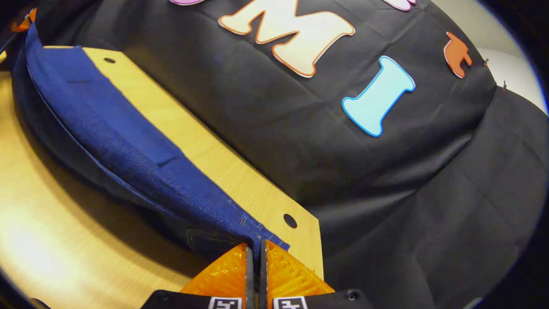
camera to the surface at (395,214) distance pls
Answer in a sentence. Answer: It's about 68.6 cm away.
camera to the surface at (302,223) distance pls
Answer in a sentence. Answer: It's about 59.2 cm away.
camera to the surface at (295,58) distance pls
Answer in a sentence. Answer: It's about 48.2 cm away.
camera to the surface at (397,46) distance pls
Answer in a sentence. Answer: It's about 45.3 cm away.
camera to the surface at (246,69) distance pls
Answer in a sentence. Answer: It's about 49.9 cm away.
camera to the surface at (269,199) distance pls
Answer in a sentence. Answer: It's about 56.2 cm away.
